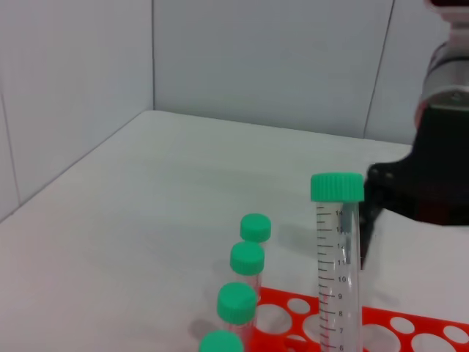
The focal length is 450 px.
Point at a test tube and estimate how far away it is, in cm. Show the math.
Location: (237, 303)
Opposite edges: (218, 312), (253, 317)
Apparent size = √((253 - 218)² + (317 - 312)²) = 35 px
Physical size ≈ 1.9 cm
Depth = focal length × physical size / apparent size = 450 × 1.9 / 35 = 24.4 cm
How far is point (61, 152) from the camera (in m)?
0.564
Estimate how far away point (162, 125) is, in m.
0.747
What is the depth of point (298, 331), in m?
0.301
